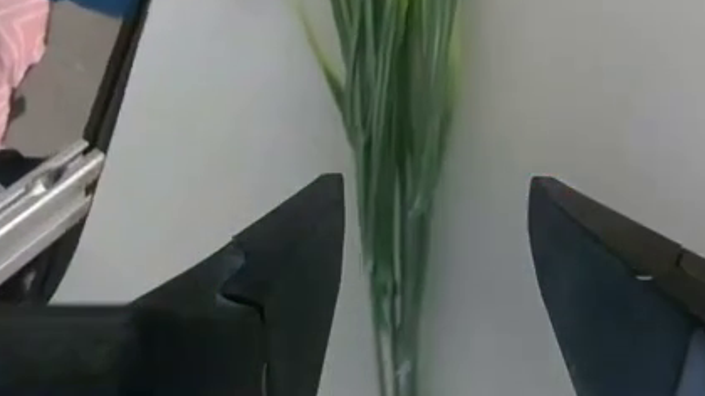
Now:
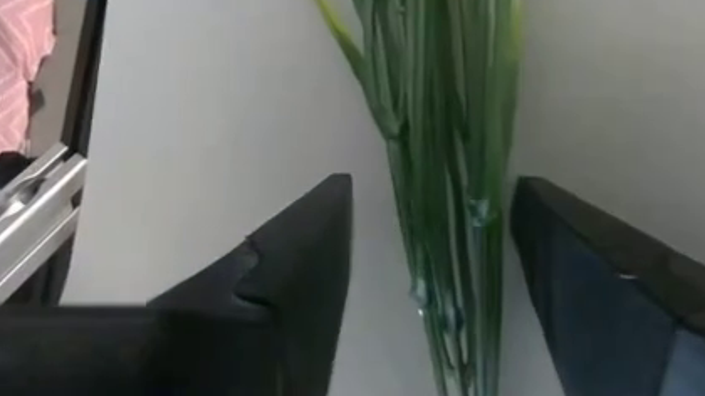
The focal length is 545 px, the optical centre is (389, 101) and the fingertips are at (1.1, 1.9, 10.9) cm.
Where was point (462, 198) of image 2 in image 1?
[406, 195]
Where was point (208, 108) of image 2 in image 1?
[216, 120]
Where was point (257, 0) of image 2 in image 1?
[266, 40]
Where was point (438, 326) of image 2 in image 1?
[379, 293]
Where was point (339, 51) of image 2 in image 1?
[326, 83]
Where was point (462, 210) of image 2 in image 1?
[405, 204]
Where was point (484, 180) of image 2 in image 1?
[420, 182]
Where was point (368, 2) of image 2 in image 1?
[351, 52]
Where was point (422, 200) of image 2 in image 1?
[376, 195]
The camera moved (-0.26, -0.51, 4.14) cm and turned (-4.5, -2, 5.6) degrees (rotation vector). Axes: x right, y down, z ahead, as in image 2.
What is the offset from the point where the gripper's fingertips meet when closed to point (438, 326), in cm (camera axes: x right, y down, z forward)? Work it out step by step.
In image 1: (379, 293)
Lens distortion: small
Without the rotation = (379, 293) rotated by (4.5, 2, -5.6) degrees = (414, 245)
Parallax in y = 245 - 326 = -81 px
Pixels from centre = 245 - 101 = 144 px
Depth = (focal length * move down - pixels from centre * move ahead) / parallax = (545 * (-0.51) - 144 * 4.14) / (-81) = (-277.95 - 596.16) / (-81) = -874.11 / (-81) = 10.8 cm
Right of the camera = (x - centre x) * depth / focal length = (438 - 389) * 10.8 / 545 = 1.0 cm
Down from the camera = (y - centre y) * depth / focal length = (326 - 101) * 10.8 / 545 = 4.5 cm
Offset = (right, down, depth) - fingertips = (1.0, 4.5, 10.8) - (1.1, 1.9, 10.9) = (-0.1, 2.6, -0.1) cm
If I closed now, would that point be between the fingertips? no
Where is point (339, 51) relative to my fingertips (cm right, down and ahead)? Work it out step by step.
In image 1: (326, 83)
Lens distortion: small
Without the rotation = (326, 83) rotated by (4.5, 2, -5.6) degrees = (341, 45)
Parallax in y = 45 - 51 = -6 px, too small to triangulate
Estimated depth ~ 13.0 cm
Right of the camera = (x - centre x) * depth / focal length = (339 - 389) * 13.0 / 545 = -1.2 cm
Down from the camera = (y - centre y) * depth / focal length = (51 - 101) * 13.0 / 545 = -1.2 cm
Offset = (right, down, depth) - fingertips = (-1.2, -1.2, 13.0) - (1.1, 1.9, 10.9) = (-2.3, -3.1, 2.1) cm
If I closed now, would that point be between the fingertips? no
